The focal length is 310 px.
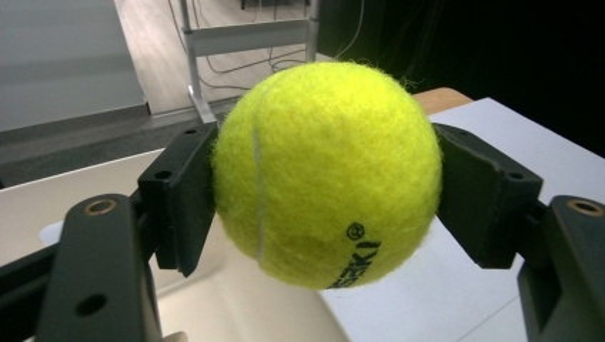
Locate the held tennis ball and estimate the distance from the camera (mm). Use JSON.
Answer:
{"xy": [324, 174], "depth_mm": 77}

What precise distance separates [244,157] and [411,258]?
0.300m

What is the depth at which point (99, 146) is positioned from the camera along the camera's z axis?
1.444 m

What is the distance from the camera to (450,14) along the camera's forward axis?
136.9 cm

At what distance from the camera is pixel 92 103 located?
5.015 feet

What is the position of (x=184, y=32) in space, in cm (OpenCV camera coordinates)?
(-58.8, -70.3, 155.7)

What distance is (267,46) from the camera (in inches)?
73.37

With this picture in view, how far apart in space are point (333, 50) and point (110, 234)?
7.247 ft

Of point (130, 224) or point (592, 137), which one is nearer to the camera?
point (130, 224)

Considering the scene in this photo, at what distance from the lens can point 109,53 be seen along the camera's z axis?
144.6 cm

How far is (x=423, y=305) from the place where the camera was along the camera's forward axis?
293 millimetres

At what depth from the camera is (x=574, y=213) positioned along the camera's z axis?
6.8 centimetres

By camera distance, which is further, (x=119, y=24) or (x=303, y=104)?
(x=119, y=24)

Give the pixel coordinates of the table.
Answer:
(498, 143)

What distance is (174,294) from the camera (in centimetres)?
28.6

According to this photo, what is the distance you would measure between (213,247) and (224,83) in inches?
75.14

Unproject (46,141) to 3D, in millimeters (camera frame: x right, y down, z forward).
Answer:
(-1190, -134, 1431)

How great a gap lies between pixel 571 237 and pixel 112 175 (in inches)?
9.56

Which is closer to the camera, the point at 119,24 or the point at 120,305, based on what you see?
the point at 120,305
